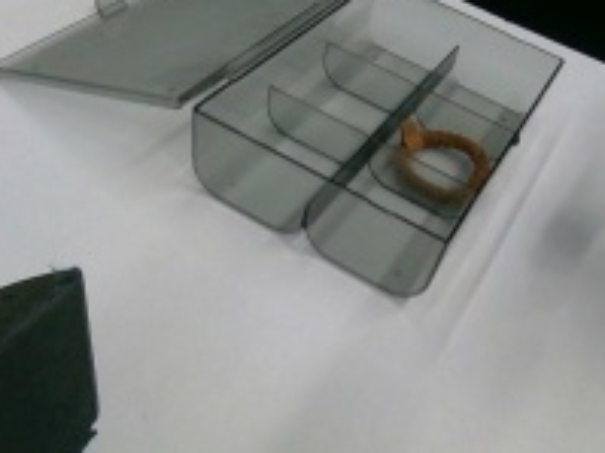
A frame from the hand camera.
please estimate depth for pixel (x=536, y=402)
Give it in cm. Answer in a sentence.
In this image, the depth of pixel (x=536, y=402) is roughly 26.5 cm.
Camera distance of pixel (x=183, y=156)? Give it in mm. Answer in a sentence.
The depth of pixel (x=183, y=156) is 333 mm.
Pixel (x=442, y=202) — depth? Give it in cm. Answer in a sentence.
Looking through the camera, pixel (x=442, y=202) is about 32.4 cm away.
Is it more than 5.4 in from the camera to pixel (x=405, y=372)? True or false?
true
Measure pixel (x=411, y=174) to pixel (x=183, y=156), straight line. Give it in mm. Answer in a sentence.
Pixel (x=411, y=174) and pixel (x=183, y=156) are 113 mm apart.
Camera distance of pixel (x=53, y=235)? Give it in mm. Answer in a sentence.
Pixel (x=53, y=235) sits 289 mm from the camera.
